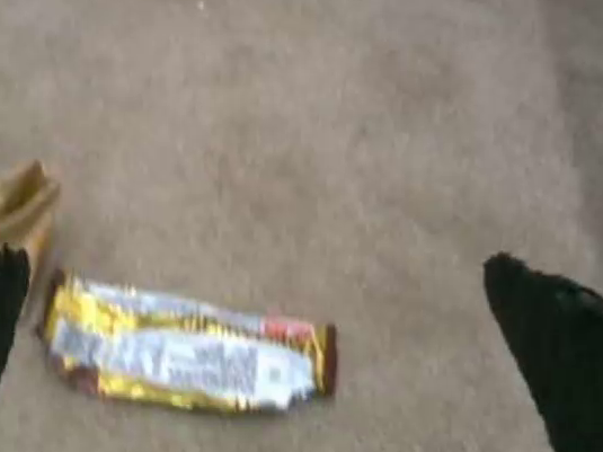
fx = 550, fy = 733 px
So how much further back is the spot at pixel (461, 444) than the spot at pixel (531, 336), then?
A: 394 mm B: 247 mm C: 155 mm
B
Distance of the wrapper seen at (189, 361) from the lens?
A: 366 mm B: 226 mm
A
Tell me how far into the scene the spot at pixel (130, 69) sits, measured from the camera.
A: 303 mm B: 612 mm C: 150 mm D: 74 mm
B
